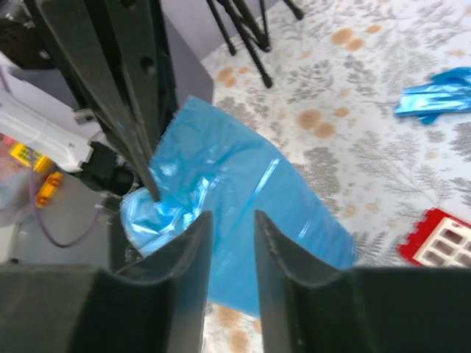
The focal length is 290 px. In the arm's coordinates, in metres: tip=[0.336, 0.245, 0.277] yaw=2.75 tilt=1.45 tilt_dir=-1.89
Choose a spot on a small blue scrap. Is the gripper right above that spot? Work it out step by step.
Small blue scrap: pixel (447, 95)
Going straight down, the gripper lands at: (349, 297)
Gap right in the image ~ 0.168 m
Gap up in the image ~ 0.216 m
Image right, in the arm's axes = (cos(yaw), sin(yaw)) = (cos(2.75), sin(2.75)) = (-0.924, 0.382)
Image up, in the arm's axes = (-sin(yaw), cos(yaw)) = (-0.382, -0.924)
Move = gap right * image right + gap up * image up = 0.168 * (-0.924, 0.382) + 0.216 * (-0.382, -0.924) = (-0.238, -0.135) m
New position = tip + move = (0.336, 0.245) + (-0.238, -0.135) = (0.098, 0.110) m
Distance to move = sqrt((-0.238)**2 + (-0.135)**2) = 0.274 m
Lined up (within 0.02 m)? 0.274 >= 0.02, so no
